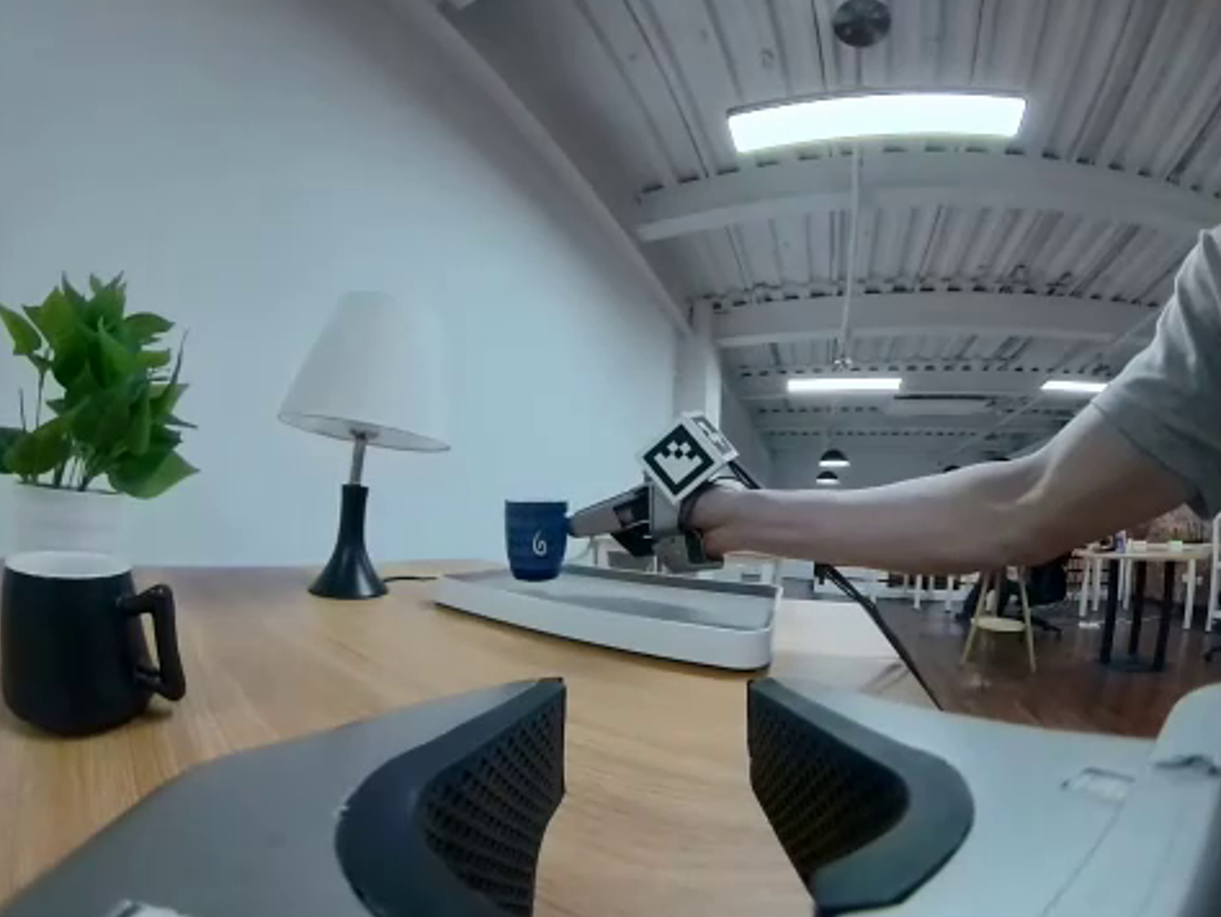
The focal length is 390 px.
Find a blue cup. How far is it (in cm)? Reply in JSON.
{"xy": [539, 539], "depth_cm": 42.6}
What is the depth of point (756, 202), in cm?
188.7
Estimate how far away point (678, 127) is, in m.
1.691
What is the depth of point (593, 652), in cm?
32.0
